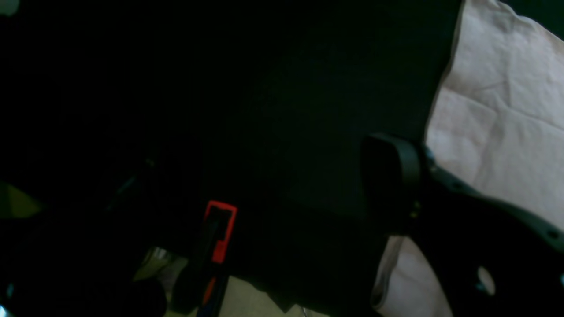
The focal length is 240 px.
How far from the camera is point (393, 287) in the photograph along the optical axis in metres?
0.22

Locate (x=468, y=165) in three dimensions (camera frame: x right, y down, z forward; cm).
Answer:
(17.6, 0.4, 23.1)

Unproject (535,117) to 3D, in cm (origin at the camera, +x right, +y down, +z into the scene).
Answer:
(24.7, -4.4, 23.4)

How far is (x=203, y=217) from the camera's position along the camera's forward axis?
0.776 ft

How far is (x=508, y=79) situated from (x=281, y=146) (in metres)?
0.24

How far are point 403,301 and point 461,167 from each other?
138 mm

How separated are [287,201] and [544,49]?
1.011ft

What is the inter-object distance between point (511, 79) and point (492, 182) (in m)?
0.11

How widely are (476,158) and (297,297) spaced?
0.717ft

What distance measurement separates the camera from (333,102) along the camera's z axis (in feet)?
0.81

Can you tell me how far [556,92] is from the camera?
0.23 m

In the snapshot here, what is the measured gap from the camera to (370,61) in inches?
9.85

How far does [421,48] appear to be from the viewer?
249 millimetres

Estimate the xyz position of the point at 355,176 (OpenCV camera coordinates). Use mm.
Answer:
(68, 15, 236)

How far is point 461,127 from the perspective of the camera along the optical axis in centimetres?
23.6

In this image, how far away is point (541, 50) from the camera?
241 millimetres

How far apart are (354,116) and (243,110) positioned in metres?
0.12

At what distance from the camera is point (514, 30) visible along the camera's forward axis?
246 mm
